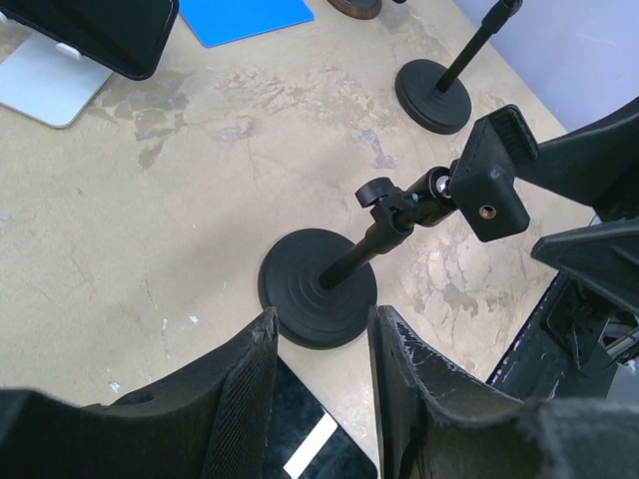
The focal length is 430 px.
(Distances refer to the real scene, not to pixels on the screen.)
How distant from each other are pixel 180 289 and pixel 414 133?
336 millimetres

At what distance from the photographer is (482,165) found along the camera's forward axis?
18.5 cm

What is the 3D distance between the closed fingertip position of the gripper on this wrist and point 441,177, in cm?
11.3

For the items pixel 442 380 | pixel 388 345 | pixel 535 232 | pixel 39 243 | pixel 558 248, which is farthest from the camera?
pixel 535 232

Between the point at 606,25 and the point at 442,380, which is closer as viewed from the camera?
the point at 442,380

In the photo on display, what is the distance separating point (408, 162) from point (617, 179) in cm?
25.5

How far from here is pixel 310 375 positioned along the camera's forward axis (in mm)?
366

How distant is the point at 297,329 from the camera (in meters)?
0.363

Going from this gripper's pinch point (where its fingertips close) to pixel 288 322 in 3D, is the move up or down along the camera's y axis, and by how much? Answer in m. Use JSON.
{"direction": "down", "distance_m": 0.043}

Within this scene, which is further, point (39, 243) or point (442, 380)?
point (39, 243)

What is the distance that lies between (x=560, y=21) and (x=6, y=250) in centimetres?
75.8

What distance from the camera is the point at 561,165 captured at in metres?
0.275

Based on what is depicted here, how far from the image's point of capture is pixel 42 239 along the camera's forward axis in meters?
0.337

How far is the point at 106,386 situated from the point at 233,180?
0.201m

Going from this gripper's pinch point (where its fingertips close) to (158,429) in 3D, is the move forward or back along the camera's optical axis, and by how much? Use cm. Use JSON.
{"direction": "back", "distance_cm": 9.3}

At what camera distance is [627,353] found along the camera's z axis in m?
0.495

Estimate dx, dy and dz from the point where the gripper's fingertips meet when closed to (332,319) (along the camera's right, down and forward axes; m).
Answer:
(0.008, 0.044, 0.227)

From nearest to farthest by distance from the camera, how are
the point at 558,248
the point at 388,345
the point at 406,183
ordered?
the point at 388,345 < the point at 558,248 < the point at 406,183

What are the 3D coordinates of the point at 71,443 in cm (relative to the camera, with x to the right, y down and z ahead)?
(-2.4, 2.0, 4.3)

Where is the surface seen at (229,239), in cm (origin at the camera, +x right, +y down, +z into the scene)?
(-7.9, 0.0, 38.8)

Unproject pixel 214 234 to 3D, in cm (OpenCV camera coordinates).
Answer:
(-9.1, -0.5, 38.6)

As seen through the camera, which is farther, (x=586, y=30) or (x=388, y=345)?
(x=586, y=30)

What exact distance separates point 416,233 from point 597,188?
8.10 inches

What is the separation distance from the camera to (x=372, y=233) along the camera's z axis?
28.5 centimetres

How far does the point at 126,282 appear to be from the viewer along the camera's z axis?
0.344 m

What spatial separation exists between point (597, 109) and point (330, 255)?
0.559m

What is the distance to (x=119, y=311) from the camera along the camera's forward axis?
1.097 ft
